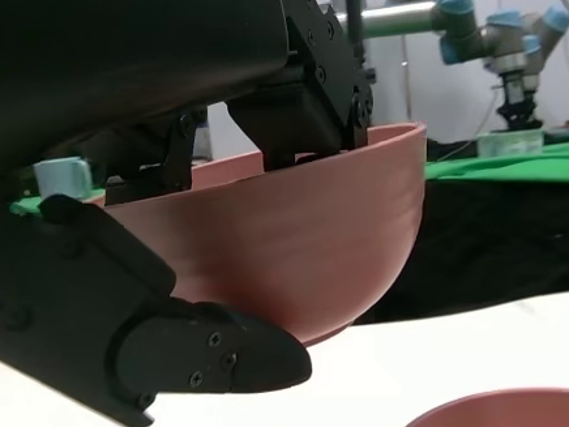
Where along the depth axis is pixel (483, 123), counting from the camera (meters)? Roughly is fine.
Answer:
I'd estimate 1.85 m.
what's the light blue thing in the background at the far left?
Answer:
a light blue mug
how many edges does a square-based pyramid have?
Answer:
A square-based pyramid has 8 edges.
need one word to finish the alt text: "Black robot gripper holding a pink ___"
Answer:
bowl
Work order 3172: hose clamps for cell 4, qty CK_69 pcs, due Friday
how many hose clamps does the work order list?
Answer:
CK_69 pcs
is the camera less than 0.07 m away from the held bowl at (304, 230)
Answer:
No
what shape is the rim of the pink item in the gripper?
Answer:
The rim is round.
